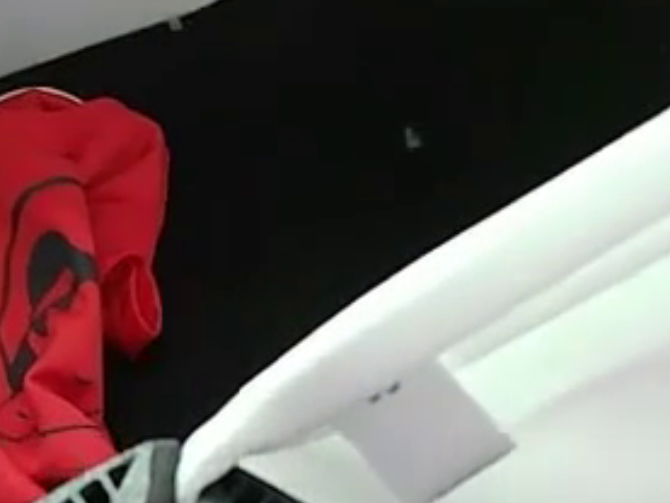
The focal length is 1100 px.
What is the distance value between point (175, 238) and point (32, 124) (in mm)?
107

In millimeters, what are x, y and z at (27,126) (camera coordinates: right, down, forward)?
(-158, -64, 558)

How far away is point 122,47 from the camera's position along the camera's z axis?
61.8cm

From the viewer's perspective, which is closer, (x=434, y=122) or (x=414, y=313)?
(x=414, y=313)

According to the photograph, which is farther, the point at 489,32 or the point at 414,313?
the point at 489,32

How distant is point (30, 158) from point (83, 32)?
3.61 inches

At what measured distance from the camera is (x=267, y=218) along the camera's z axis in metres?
0.510

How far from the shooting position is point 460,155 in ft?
1.640

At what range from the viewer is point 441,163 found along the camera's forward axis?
50.0 centimetres

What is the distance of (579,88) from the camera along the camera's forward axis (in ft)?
1.653

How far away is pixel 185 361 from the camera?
0.472m

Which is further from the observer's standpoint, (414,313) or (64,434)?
(64,434)

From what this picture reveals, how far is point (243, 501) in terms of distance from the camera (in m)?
0.123

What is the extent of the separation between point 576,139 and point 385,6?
0.140 metres

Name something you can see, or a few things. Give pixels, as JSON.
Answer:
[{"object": "red shirt", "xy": [1, 320]}]

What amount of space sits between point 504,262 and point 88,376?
354 mm

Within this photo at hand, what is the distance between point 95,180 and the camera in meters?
0.533

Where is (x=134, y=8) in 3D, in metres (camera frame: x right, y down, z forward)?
(-0.108, -0.130, 0.590)
